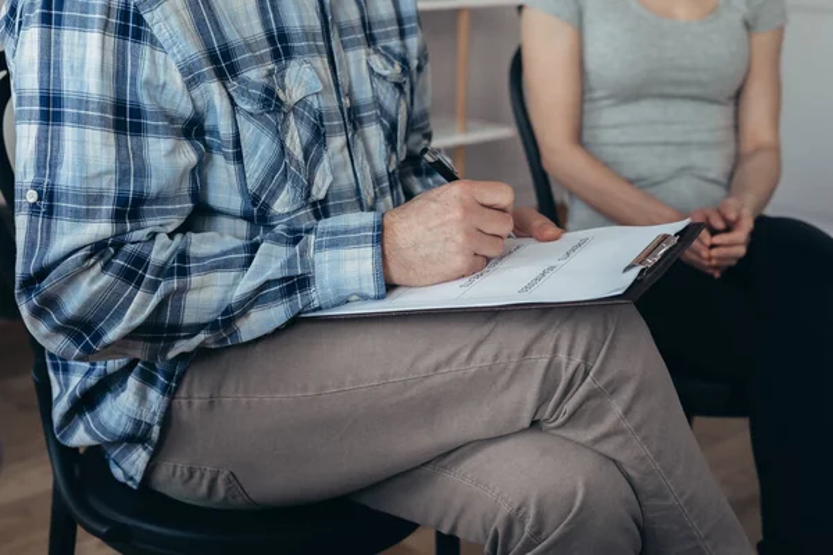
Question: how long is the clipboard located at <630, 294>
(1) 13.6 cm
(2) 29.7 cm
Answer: 2

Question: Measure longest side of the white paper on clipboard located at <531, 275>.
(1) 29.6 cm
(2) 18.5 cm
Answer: 1

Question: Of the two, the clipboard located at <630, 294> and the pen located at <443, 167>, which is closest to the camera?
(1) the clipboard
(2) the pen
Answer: 1

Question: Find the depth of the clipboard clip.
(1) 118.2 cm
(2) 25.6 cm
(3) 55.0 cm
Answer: 1

